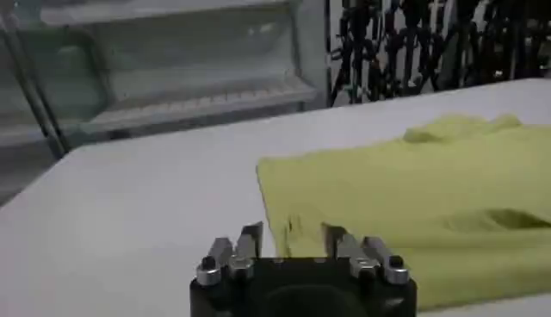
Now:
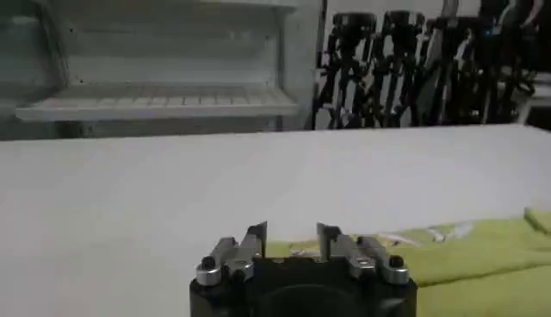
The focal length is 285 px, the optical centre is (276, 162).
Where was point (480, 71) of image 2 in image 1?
[504, 30]
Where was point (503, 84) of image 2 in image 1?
[529, 40]
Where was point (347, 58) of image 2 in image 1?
[358, 38]
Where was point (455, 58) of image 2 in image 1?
[473, 20]
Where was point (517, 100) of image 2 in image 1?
[546, 53]
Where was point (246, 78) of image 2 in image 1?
[266, 72]
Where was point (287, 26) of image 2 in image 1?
[297, 17]
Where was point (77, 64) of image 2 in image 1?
[120, 80]
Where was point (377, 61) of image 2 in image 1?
[389, 37]
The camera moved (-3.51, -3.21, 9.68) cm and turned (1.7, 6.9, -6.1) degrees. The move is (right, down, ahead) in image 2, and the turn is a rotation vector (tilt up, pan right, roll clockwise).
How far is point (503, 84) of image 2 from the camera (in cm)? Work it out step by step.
Same point in image 1: (529, 40)
Lens distortion: small
With the camera's turn undone = (529, 40) rotated by (-1.7, -6.9, 6.1) degrees = (481, 83)
Parallax in x = 481 - 503 = -22 px
Pixels from centre = 481 - 276 = 205 px
Depth = (focal length * move right - pixels from centre * move ahead) / parallax = (285 * (-3.51) - 205 * 9.68) / (-22) = (-1000.35 - 1984.4) / (-22) = -2984.75 / (-22) = 135.7 cm
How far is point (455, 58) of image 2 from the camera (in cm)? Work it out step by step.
Same point in image 1: (473, 20)
Lens distortion: small
With the camera's turn undone = (473, 20) rotated by (-1.7, -6.9, 6.1) degrees = (436, 58)
Parallax in x = 436 - 455 = -19 px
Pixels from centre = 436 - 276 = 160 px
Depth = (focal length * move right - pixels from centre * move ahead) / parallax = (285 * (-3.51) - 160 * 9.68) / (-19) = (-1000.35 - 1548.8) / (-19) = -2549.15 / (-19) = 134.2 cm
